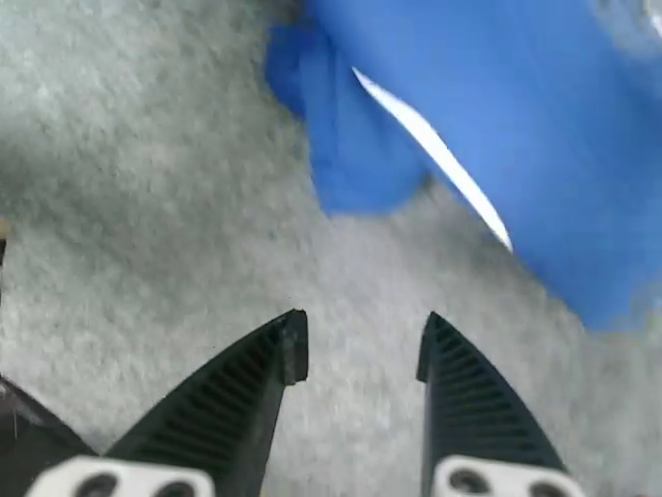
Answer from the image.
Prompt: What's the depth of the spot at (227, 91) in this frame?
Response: Around 6.9 in.

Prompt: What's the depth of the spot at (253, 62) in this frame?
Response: Around 6.8 in.

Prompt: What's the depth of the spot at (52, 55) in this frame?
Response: Around 6.7 in.

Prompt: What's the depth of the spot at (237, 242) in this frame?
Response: Around 7.8 in.

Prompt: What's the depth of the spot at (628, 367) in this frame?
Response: Around 8.8 in.

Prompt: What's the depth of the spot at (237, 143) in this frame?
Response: Around 7.2 in.

